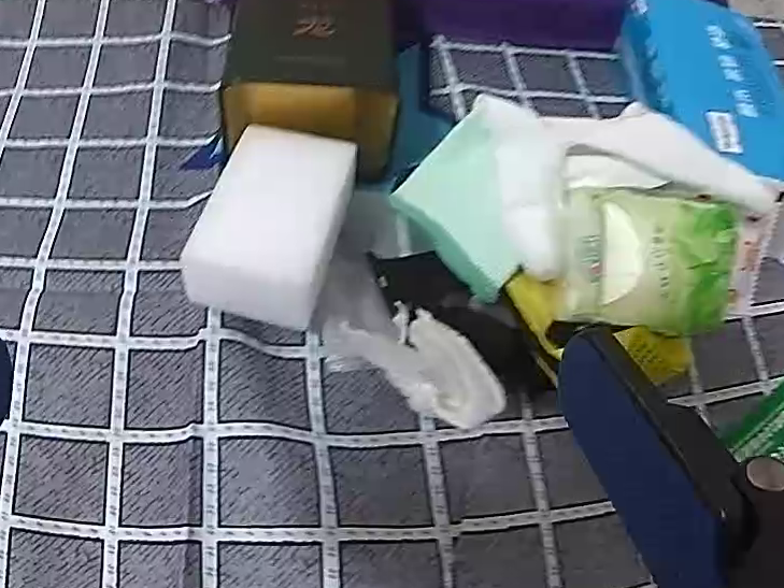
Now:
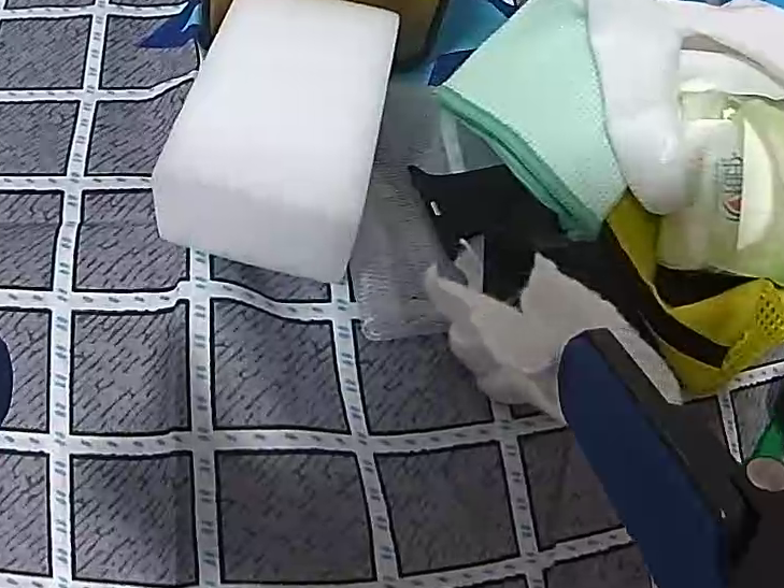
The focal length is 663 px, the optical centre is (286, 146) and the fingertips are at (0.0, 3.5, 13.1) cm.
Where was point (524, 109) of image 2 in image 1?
[448, 208]
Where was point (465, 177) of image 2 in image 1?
[408, 259]
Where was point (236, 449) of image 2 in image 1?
[231, 436]
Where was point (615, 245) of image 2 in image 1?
[511, 305]
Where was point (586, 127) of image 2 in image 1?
[489, 220]
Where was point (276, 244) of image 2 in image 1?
[259, 303]
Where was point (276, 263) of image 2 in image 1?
[266, 318]
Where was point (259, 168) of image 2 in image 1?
[250, 253]
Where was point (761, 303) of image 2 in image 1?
[637, 346]
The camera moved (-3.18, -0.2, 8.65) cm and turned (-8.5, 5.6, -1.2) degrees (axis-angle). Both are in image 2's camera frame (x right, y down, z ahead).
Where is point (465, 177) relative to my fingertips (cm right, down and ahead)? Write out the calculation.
Match in image 1: (408, 259)
Lens distortion: small
Without the rotation = (408, 259) rotated by (8.5, -5.6, 1.2) degrees = (339, 160)
Parallax in x = 339 - 465 = -126 px
Pixels from centre = 339 - 286 = 53 px
Depth = (focal length × move right - pixels from centre × move ahead) / parallax = (663 × (-3.18) - 53 × 8.65) / (-126) = (-2108.34 - 458.45) / (-126) = -2566.79 / (-126) = 20.4 cm
Right of the camera = (x - centre x) × depth / focal length = (465 - 286) × 20.4 / 663 = 5.5 cm
Down from the camera = (y - centre y) × depth / focal length = (177 - 146) × 20.4 / 663 = 1.0 cm
From the fingertips = (right, down, depth) - fingertips = (5.5, 1.0, 20.4) - (0.0, 3.5, 13.1) = (5.5, -2.5, 7.3) cm
If I closed now, would that point be between the fingertips? no
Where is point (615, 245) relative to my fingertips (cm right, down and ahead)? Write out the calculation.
Match in image 1: (511, 305)
Lens distortion: too large to triangulate
Depth by eye ≈ 17.4 cm
Right of the camera ≈ 9.6 cm
Down from the camera ≈ 2.9 cm
From the fingertips = (right, down, depth) - fingertips = (9.6, 2.9, 17.4) - (0.0, 3.5, 13.1) = (9.6, -0.6, 4.3) cm
If I closed now, would that point be between the fingertips? no
